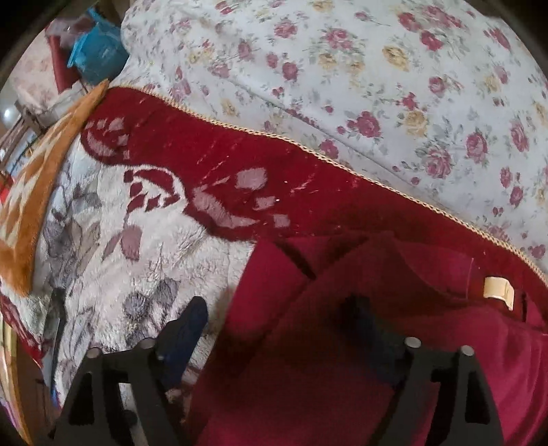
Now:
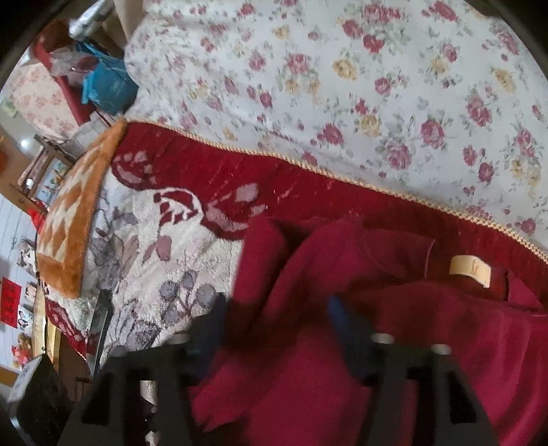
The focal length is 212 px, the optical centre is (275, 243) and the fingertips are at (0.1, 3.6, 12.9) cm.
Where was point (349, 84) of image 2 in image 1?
[399, 74]
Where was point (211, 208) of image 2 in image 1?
[199, 193]
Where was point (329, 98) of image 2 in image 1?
[372, 83]
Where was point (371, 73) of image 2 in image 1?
[426, 70]
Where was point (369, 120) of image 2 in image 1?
[417, 117]
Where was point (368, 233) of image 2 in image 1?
[402, 245]
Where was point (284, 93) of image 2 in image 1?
[315, 66]
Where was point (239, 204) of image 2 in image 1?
[240, 192]
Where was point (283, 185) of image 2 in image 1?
[297, 175]
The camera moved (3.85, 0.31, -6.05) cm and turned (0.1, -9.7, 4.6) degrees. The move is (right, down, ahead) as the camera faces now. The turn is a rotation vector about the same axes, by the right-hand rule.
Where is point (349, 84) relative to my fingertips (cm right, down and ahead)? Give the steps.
Same point in image 1: (399, 74)
Lens distortion: too large to triangulate
Depth by eye ≈ 15.5 cm
Right of the camera ≈ 7.2 cm
Down from the camera ≈ -15.6 cm
From the fingertips = (right, down, depth) - fingertips = (7.2, -15.6, 15.5) - (0.1, 3.6, 12.9) = (7.1, -19.2, 2.6) cm
Between the fingers? no
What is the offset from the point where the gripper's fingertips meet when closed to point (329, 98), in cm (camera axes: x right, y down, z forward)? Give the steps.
Same point in image 1: (372, 83)
Lens distortion: too large to triangulate
Depth by eye ≈ 17.7 cm
Right of the camera ≈ 5.6 cm
Down from the camera ≈ -15.1 cm
From the fingertips = (right, down, depth) - fingertips = (5.6, -15.1, 17.7) - (0.1, 3.6, 12.9) = (5.5, -18.7, 4.8) cm
Between the fingers? no
